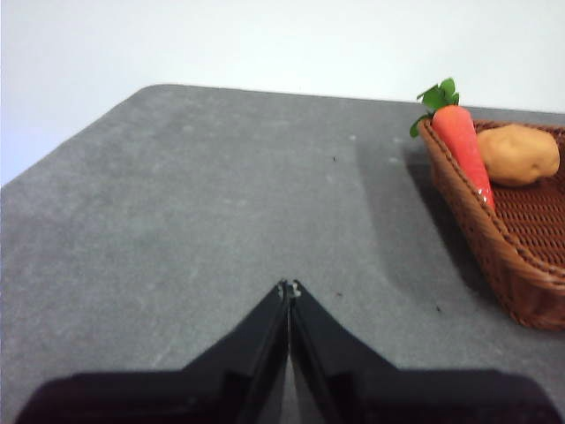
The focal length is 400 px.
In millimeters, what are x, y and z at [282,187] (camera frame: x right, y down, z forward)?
(-8, -27, 432)

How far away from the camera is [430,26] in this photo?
66.7cm

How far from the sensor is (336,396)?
0.066 metres

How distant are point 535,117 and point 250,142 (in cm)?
51.9

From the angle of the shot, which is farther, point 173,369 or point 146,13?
point 146,13

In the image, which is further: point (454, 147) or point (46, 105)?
point (46, 105)

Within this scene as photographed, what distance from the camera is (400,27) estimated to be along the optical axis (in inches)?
26.30

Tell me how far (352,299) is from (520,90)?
24.71 inches

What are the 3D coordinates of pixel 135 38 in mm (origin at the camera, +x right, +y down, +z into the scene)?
(-264, -300, 693)

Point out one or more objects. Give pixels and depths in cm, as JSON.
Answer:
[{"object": "wicker basket", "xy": [521, 256], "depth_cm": 24.1}]

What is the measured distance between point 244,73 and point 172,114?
0.173 metres

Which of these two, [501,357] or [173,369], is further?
[501,357]

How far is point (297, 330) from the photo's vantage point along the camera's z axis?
103mm

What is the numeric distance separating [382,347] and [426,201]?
207 mm

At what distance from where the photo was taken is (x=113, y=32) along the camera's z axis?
2.263ft

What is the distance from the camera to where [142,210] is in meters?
0.377

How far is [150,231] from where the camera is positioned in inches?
13.81

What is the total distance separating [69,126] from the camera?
2.536 ft
